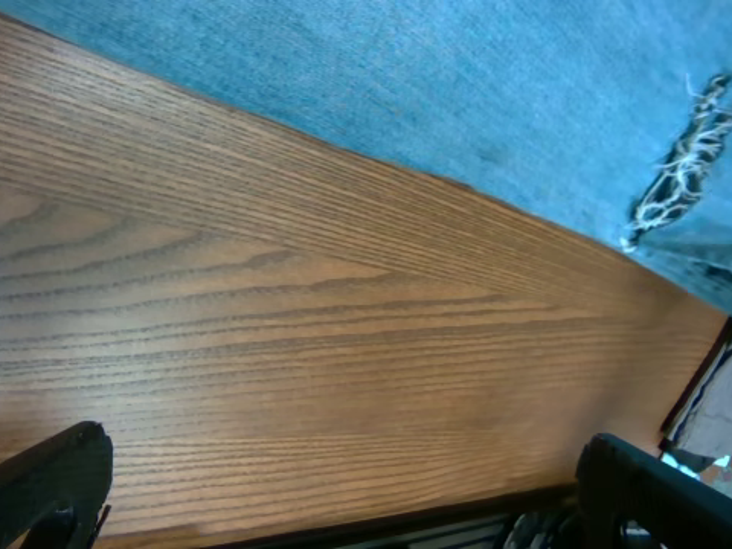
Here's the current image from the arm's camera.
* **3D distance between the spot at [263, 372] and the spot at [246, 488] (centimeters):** 8.8
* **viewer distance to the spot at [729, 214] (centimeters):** 41.5
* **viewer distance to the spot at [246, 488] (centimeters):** 31.4
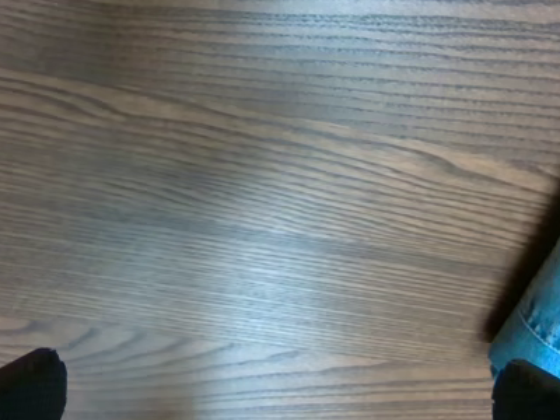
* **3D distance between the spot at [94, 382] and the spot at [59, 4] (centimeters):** 25.0
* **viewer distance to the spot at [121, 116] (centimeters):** 25.1
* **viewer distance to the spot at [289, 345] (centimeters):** 32.4
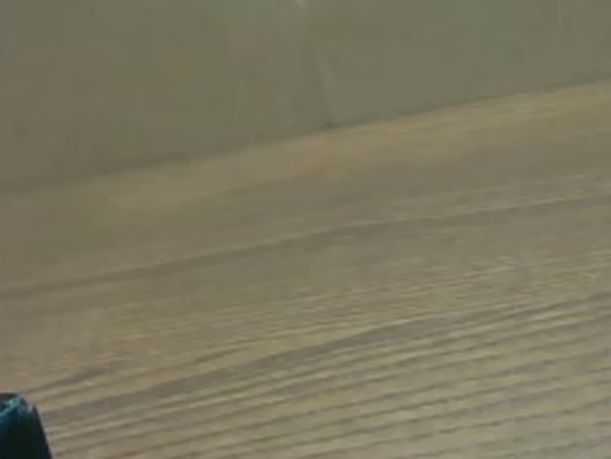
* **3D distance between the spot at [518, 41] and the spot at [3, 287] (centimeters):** 38.9
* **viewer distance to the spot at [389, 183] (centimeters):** 54.6
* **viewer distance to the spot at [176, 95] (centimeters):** 64.3
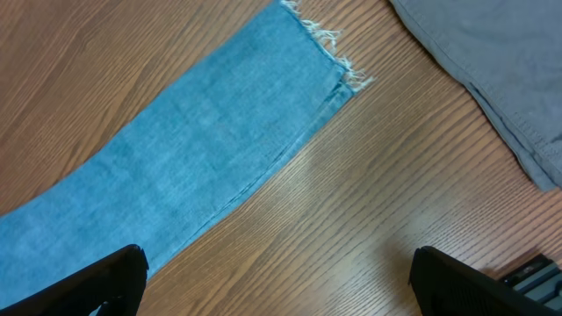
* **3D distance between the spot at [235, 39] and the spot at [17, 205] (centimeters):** 42.6
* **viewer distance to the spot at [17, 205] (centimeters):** 43.8
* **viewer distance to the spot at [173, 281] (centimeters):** 40.7
